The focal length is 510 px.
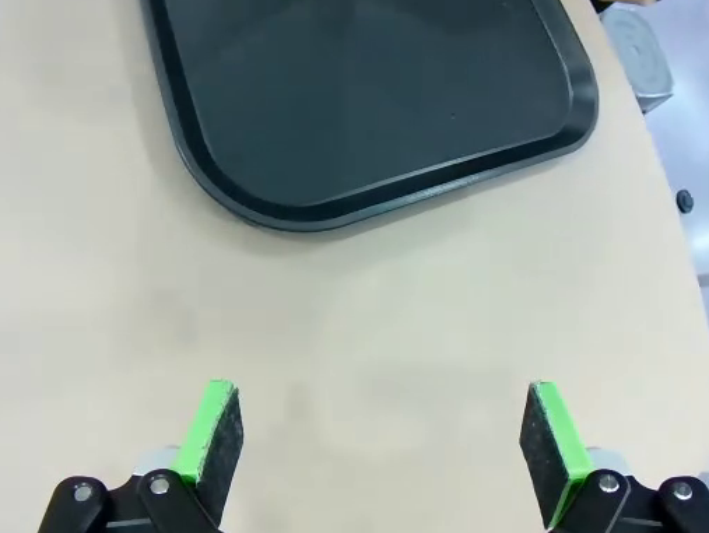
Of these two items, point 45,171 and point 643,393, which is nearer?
point 45,171

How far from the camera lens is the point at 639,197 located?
0.312m

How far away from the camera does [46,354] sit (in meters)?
0.193

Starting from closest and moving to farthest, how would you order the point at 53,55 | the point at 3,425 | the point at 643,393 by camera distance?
1. the point at 3,425
2. the point at 53,55
3. the point at 643,393

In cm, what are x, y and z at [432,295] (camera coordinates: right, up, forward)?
(4.0, -1.5, 25.3)

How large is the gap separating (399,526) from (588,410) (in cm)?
13.4

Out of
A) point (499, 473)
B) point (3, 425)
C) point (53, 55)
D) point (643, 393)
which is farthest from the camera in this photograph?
point (643, 393)

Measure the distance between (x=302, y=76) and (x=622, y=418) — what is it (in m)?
0.283

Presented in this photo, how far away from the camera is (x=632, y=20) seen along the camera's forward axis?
0.947 meters

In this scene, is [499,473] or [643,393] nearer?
[499,473]

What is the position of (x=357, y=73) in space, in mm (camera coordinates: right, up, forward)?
(1, 101, 251)

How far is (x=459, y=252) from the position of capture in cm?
26.0

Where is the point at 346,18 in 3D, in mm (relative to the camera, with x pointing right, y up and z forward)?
(-6, 135, 253)

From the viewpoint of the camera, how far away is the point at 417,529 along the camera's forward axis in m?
0.237

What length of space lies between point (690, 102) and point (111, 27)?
6.434 ft

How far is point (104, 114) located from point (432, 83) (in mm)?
174

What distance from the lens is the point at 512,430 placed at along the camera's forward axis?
0.849ft

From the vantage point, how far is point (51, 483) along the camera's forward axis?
18.5 centimetres

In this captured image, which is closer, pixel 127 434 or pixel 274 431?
pixel 127 434

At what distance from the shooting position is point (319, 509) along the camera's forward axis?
8.83 inches

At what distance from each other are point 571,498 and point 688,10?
2.396m

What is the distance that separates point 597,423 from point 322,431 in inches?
6.84

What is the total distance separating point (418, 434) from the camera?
24.3 cm
